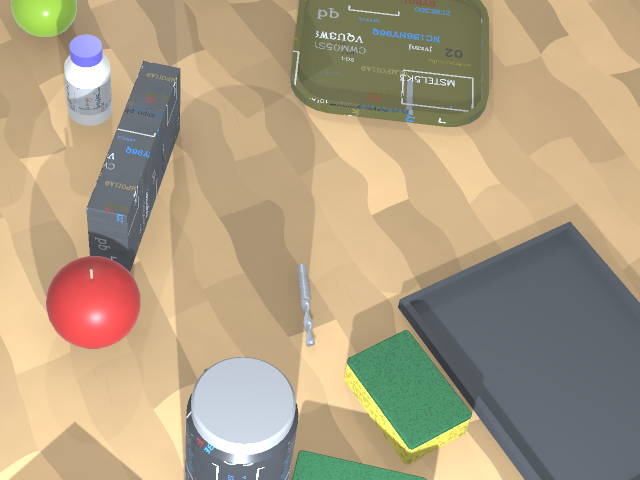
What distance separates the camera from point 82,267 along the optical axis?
1.128 m

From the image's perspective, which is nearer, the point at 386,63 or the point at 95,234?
the point at 95,234

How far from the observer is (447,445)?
44.85 inches

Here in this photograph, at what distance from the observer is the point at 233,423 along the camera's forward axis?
3.202ft

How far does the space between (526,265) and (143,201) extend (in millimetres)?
357

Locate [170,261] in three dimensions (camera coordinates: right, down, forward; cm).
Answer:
(-13.5, 1.9, 122.8)

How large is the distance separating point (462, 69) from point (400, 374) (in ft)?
1.314

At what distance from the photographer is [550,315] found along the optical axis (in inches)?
48.26

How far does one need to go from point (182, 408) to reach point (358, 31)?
0.486 m

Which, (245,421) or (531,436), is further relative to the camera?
(531,436)

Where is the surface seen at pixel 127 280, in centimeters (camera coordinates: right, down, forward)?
(-16.1, 3.4, 113.6)

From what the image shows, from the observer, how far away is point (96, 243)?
1.185m

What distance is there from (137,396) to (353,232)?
26.3 centimetres

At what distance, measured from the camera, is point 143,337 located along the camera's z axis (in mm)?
1176

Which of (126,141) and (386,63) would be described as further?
(386,63)

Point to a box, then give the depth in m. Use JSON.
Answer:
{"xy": [135, 165], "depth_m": 1.180}

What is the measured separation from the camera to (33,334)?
3.833 feet

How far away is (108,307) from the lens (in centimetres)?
111.6

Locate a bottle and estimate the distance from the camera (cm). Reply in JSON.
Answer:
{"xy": [88, 81], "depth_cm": 126.8}
